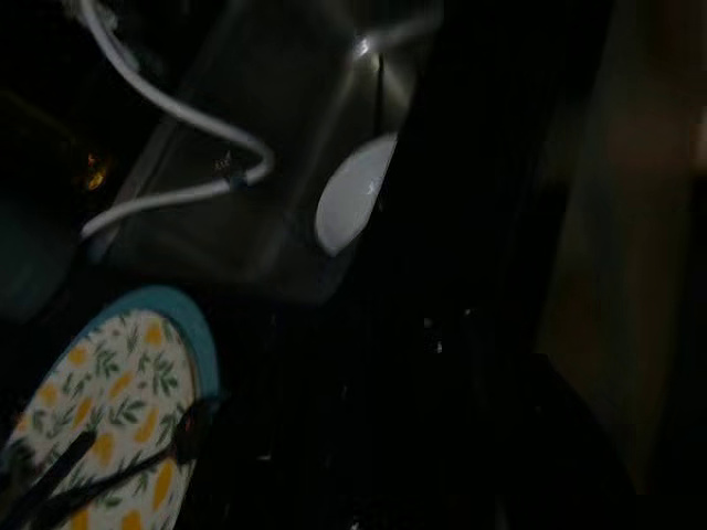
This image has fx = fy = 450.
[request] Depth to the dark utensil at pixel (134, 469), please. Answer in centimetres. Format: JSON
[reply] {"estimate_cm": 22.6}
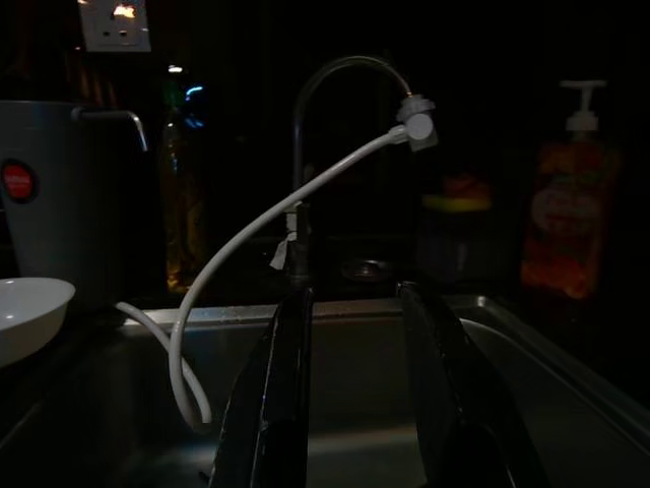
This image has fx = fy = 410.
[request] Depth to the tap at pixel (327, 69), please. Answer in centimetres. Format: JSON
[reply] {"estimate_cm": 49.4}
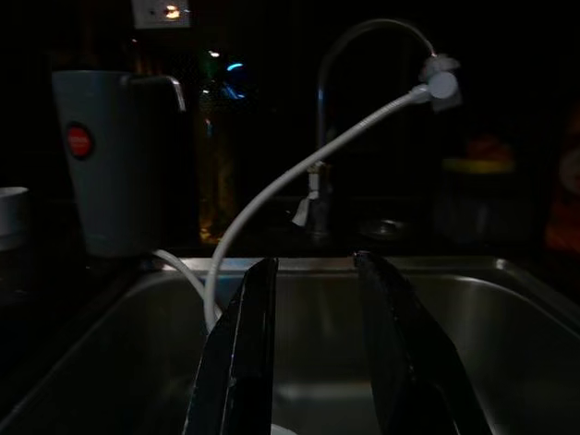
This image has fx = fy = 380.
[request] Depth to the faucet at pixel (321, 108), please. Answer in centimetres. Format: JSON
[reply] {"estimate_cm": 51.8}
